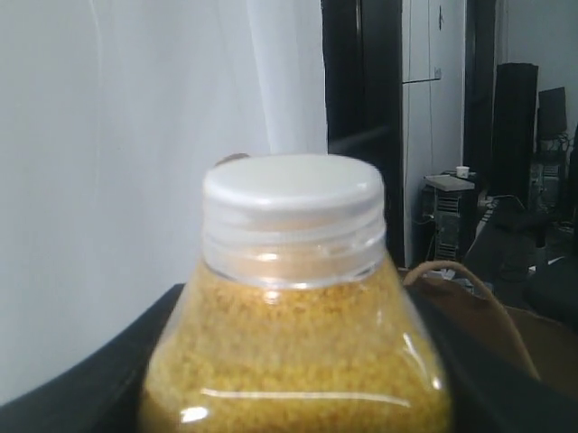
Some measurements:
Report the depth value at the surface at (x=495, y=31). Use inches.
112.6
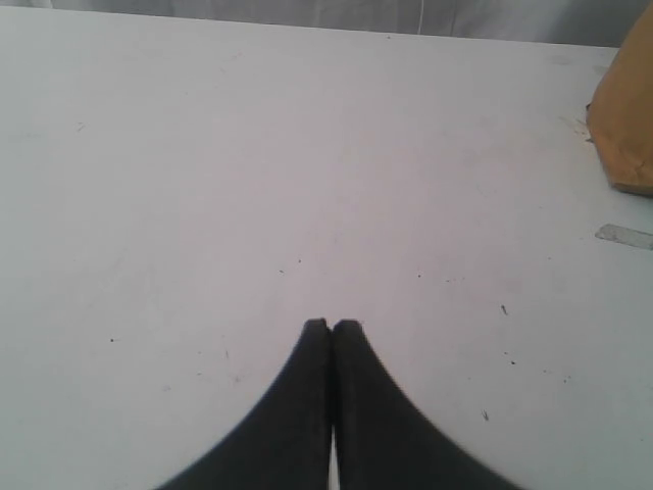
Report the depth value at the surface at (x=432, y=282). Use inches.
12.9
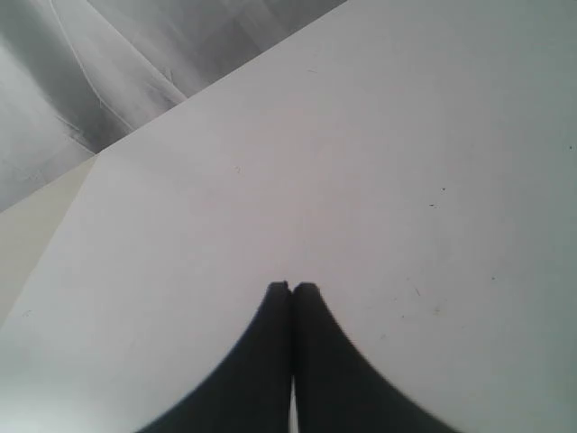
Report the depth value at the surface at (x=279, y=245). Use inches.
14.8
